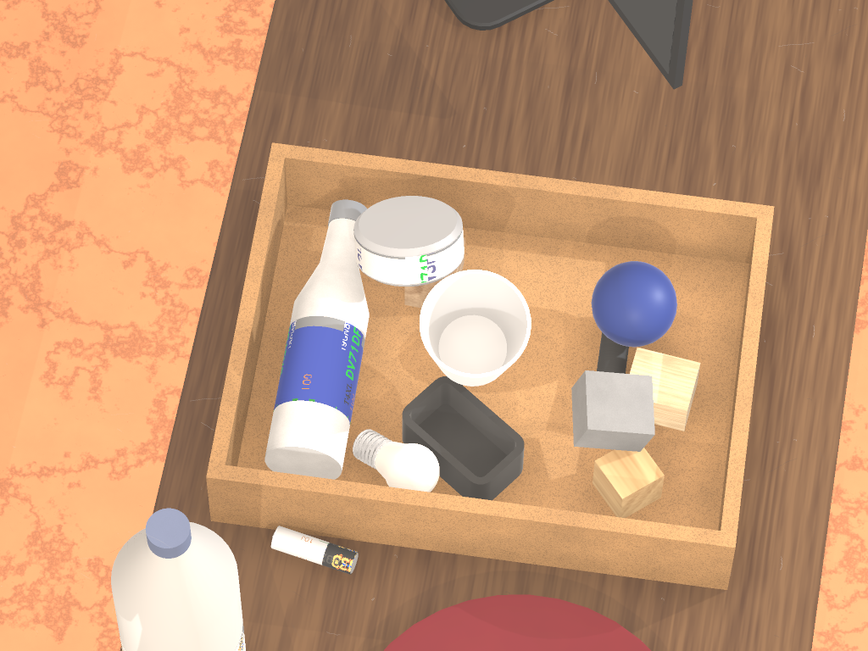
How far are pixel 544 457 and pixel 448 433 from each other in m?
0.077

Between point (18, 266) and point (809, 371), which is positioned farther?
point (18, 266)

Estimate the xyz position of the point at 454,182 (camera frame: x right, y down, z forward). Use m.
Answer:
(0.016, -0.113, 2.775)

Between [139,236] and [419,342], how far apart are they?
1.063m

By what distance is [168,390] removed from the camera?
12.145ft

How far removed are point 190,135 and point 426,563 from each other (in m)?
1.257

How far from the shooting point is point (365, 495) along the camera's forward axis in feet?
8.645

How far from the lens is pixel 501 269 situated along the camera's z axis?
9.233 feet

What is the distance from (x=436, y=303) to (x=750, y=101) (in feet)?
1.244

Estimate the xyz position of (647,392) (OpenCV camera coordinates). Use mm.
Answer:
(162, 51, 2673)

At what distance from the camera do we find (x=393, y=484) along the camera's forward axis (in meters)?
2.679

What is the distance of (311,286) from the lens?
274.6 cm

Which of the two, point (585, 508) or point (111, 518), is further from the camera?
point (111, 518)

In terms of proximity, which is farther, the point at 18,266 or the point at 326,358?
the point at 18,266

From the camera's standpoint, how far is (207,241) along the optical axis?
3.791 meters

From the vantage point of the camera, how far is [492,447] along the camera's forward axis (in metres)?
2.733

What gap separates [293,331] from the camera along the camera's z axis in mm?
2731

